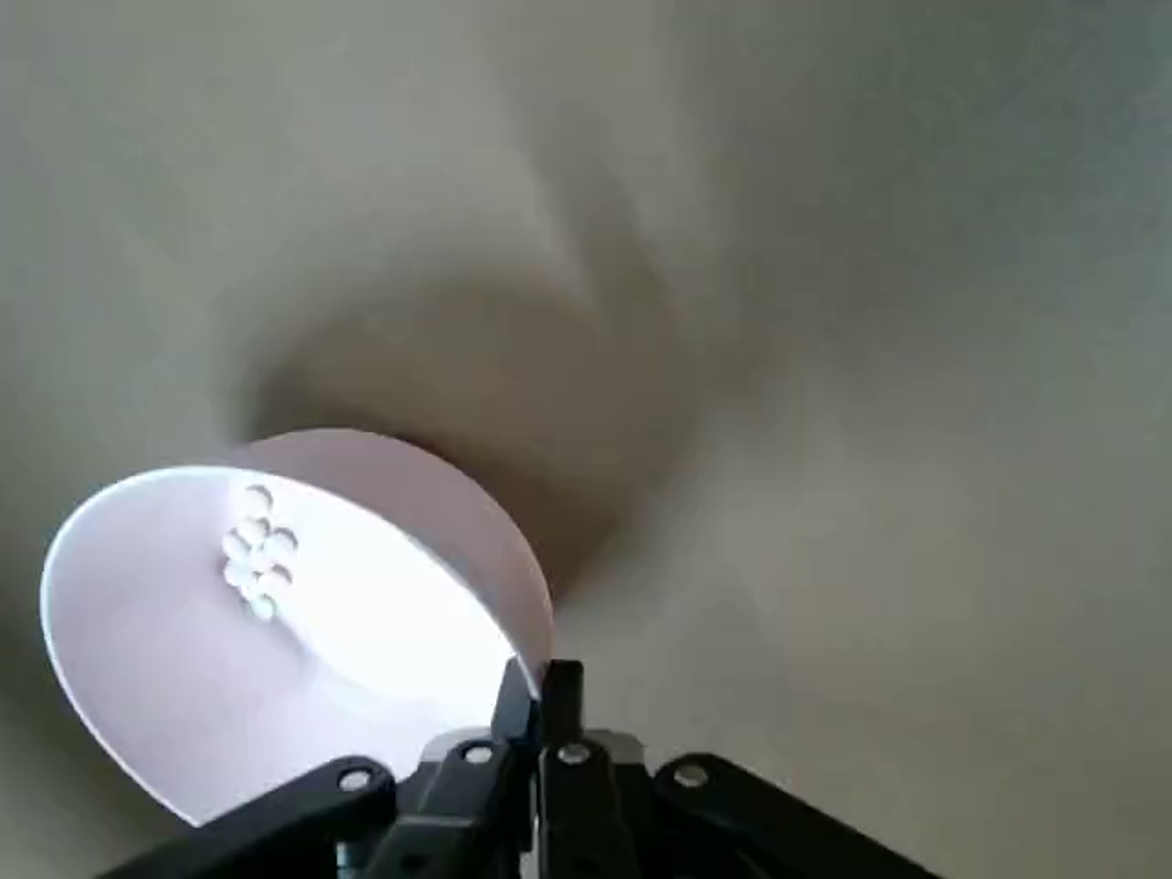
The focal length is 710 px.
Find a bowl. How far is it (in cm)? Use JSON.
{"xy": [431, 489], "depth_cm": 14.6}
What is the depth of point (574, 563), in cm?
19.7
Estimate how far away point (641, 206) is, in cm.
15.3
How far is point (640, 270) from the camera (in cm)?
15.9
